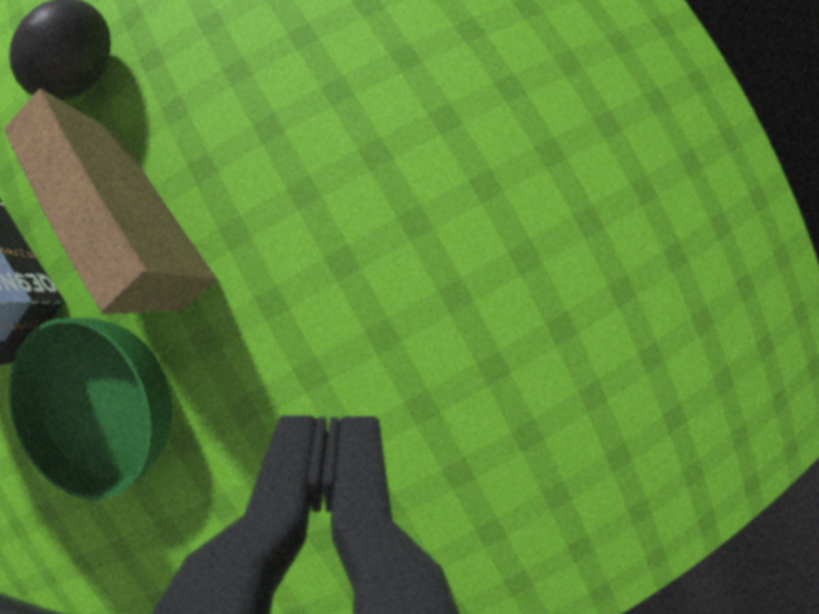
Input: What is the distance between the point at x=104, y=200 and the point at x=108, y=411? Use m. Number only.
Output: 0.110
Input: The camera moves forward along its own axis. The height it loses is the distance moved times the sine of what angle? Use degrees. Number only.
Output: 87
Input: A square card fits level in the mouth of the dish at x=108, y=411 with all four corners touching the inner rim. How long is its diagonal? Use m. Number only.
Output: 0.079
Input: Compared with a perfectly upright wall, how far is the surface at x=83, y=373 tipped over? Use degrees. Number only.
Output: 90
